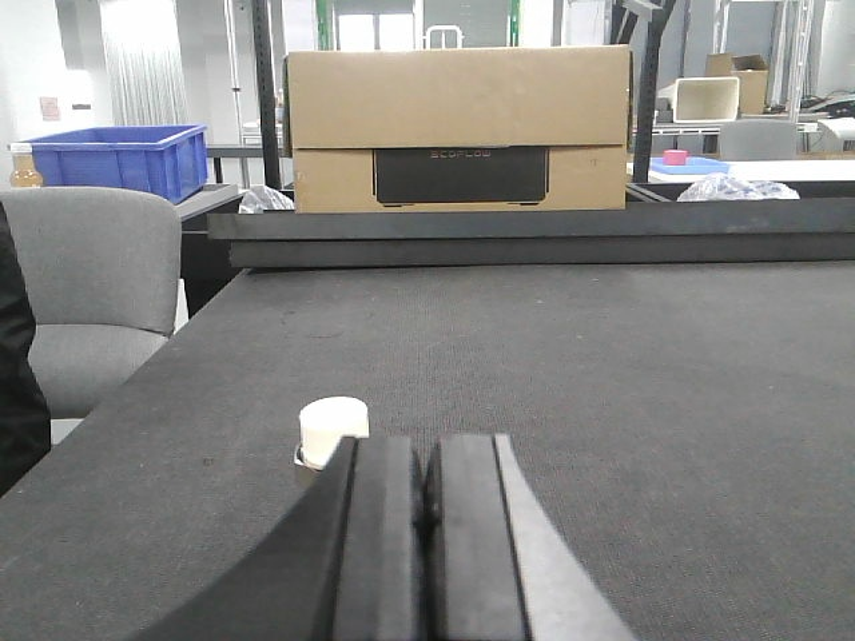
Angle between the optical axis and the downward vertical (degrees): 70°
